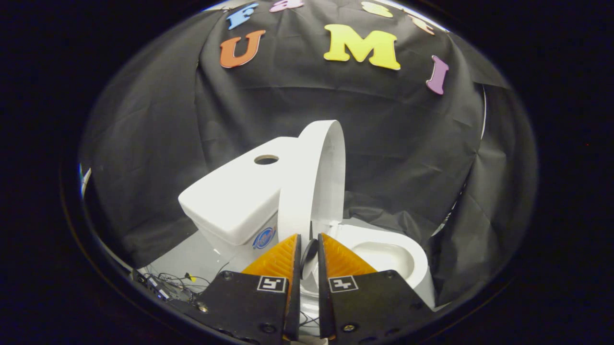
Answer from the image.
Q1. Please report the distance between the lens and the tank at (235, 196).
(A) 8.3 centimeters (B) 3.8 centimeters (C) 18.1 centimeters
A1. C

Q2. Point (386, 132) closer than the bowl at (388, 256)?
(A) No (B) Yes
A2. A

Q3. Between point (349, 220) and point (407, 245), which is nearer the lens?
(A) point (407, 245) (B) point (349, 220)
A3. A

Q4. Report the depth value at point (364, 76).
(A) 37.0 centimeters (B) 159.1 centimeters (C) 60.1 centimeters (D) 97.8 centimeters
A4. C

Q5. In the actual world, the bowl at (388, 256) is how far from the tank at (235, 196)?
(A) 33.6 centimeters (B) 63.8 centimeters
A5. B

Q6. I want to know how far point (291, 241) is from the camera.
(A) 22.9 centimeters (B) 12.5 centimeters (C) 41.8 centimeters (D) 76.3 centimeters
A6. B

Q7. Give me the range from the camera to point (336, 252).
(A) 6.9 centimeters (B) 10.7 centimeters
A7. B

